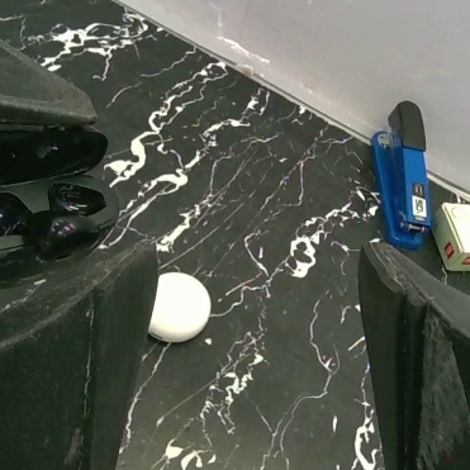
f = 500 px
Operator: Should the gripper translate right or left in the image frame to increase separation from the small dark earbud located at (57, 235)?
Robot: right
Operator: To line up with the gripper, should the white round puck travel right or left across the picture?
Robot: right
Operator: Would a 4 cm advance along the gripper axis move the fingertips beyond the level of the white round puck?
Robot: no
Operator: Is the small dark earbud located up or down from the white round puck, as seen in the picture?
Robot: up
Operator: To end up at the small dark earbud, does the white round puck have to move farther from the camera or closer to it?
Robot: closer
